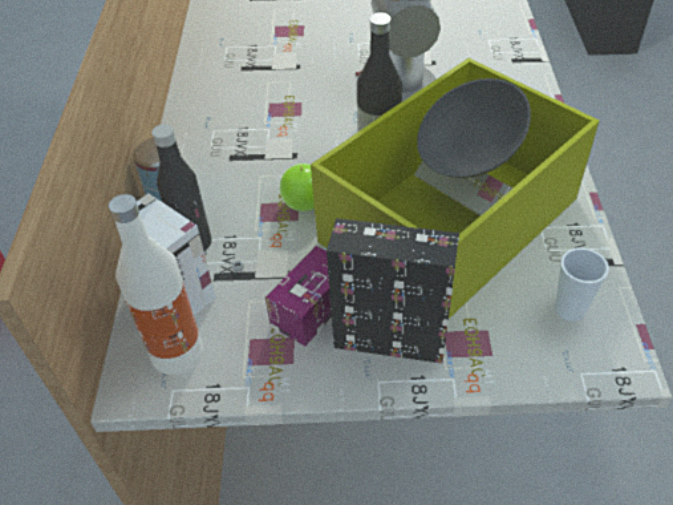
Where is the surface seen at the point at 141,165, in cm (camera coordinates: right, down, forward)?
(-31.5, -14.0, 117.8)

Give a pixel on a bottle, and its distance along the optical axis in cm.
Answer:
(179,182), 107.7 cm

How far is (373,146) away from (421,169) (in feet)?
0.296

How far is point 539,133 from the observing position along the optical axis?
3.953 ft

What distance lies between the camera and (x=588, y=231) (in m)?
1.184

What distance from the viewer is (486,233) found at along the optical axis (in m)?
1.005

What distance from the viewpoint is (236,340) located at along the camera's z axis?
1.066 meters

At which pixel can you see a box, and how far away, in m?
[390, 289], 0.921 m

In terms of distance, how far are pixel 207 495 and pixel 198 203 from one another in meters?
0.878

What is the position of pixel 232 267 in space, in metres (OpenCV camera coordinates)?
(-0.165, 0.024, 1.154)

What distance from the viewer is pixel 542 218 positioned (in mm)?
1153

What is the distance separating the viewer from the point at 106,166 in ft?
3.601

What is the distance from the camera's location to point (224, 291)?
1130 millimetres

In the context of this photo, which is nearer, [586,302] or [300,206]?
[586,302]

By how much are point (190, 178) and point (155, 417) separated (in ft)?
1.153

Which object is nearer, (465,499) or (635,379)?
(635,379)

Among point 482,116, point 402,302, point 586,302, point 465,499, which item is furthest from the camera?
point 465,499

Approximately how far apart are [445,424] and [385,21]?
1218 mm

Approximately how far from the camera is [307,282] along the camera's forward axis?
1.043 meters

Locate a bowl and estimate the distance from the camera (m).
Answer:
(474,128), 1.156 m
